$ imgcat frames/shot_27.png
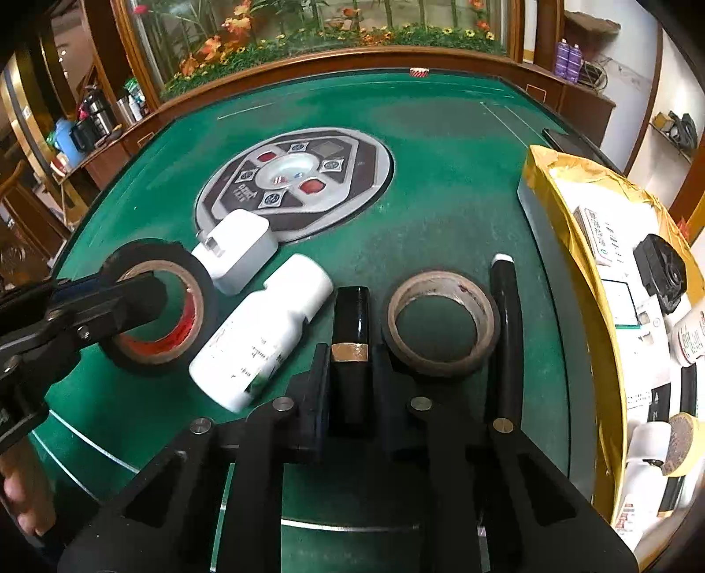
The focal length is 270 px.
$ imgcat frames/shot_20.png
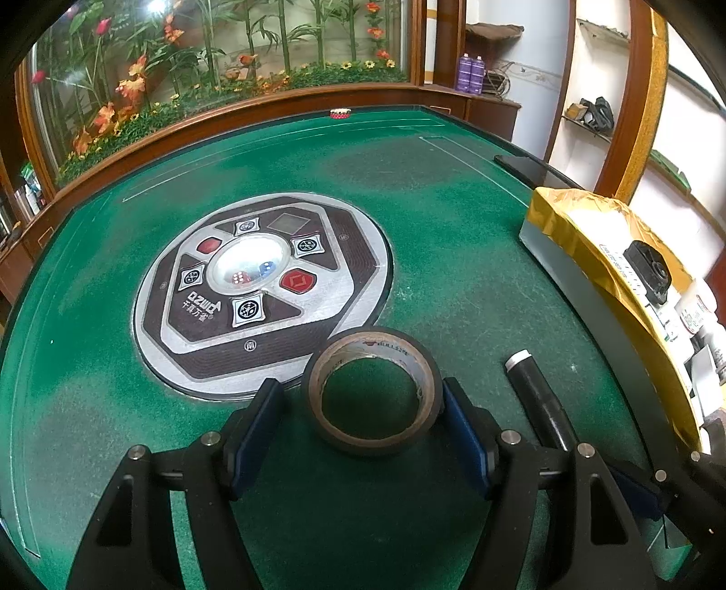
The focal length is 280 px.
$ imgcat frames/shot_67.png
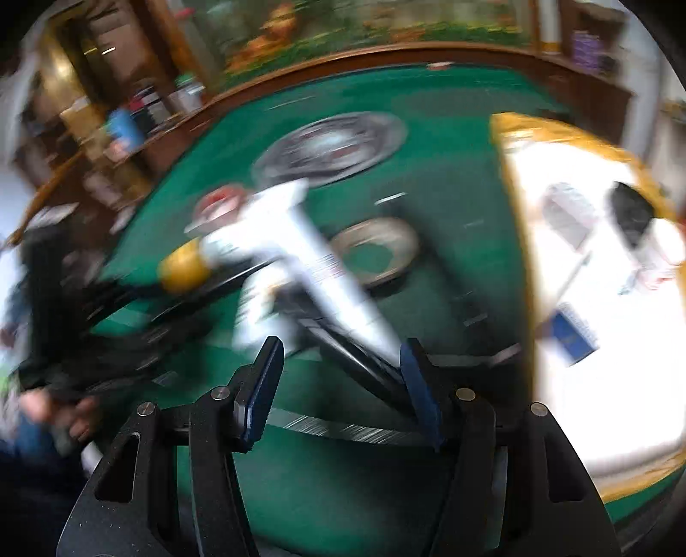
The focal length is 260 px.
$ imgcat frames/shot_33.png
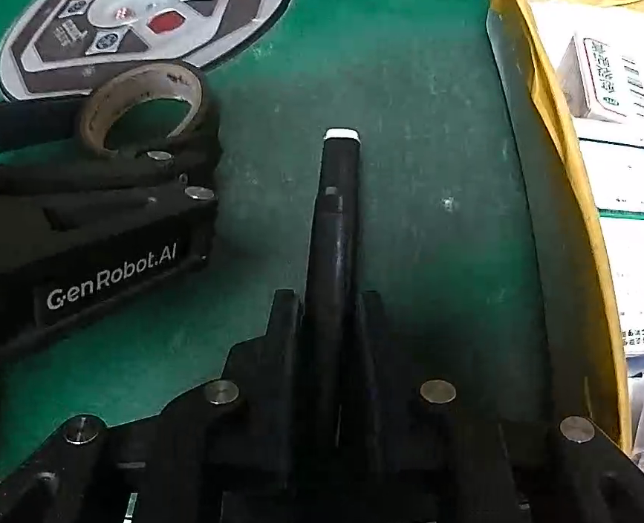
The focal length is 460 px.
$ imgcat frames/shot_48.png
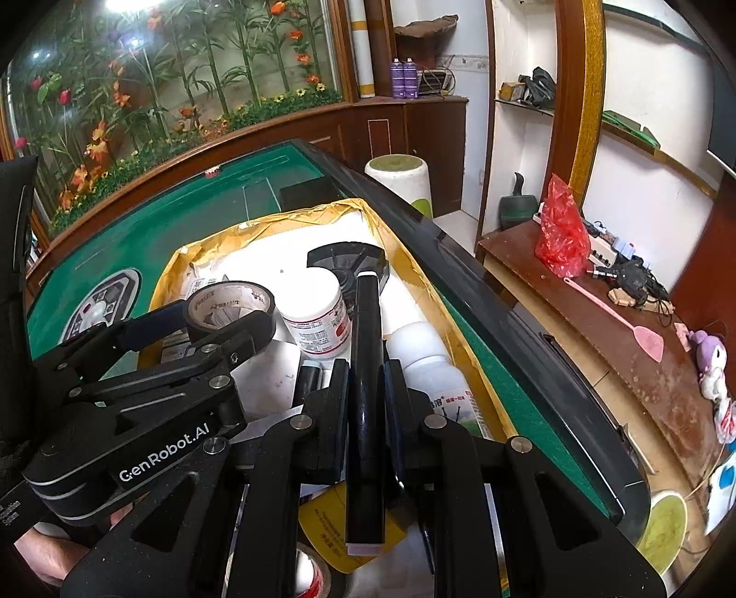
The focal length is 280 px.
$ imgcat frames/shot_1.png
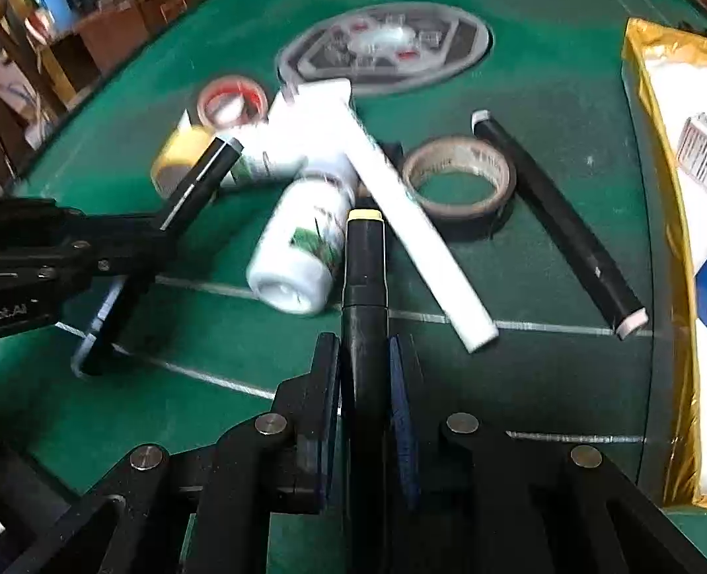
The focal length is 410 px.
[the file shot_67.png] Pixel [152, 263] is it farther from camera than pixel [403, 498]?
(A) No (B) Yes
(B)
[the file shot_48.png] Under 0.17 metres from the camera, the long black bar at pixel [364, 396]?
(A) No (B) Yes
(B)
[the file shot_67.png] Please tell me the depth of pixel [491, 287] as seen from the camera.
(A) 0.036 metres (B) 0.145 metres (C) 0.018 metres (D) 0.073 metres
(B)
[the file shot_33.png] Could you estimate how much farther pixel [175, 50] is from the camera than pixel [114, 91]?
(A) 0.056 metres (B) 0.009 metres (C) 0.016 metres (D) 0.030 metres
(D)
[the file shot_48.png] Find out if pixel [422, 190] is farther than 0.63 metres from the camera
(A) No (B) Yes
(B)
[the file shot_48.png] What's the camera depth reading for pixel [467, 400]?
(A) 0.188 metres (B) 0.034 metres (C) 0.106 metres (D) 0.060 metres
(C)
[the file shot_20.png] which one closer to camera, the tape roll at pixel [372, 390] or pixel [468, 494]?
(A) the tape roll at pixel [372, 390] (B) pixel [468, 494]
(B)
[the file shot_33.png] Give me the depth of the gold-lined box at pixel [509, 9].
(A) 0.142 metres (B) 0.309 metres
(A)
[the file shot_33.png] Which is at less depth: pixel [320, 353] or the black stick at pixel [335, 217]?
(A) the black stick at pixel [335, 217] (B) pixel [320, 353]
(B)
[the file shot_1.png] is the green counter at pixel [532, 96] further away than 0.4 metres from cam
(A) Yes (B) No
(B)
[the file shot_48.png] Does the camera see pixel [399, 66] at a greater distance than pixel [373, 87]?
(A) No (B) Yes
(A)
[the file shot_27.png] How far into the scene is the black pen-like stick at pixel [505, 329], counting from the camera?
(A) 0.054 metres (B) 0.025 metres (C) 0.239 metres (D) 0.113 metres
(D)
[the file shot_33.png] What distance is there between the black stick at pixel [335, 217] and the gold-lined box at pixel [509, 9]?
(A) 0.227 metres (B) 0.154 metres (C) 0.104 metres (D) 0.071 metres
(C)
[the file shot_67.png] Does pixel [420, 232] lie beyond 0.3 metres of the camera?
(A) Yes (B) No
(B)
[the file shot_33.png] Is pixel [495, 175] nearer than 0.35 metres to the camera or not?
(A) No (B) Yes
(B)
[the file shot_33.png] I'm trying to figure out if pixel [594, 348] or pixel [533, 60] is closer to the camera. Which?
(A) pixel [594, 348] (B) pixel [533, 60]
(A)
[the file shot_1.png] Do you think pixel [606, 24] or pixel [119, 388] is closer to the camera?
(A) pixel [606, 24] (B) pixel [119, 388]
(B)
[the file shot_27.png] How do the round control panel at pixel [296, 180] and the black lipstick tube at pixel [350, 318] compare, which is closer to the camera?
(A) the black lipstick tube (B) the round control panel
(A)
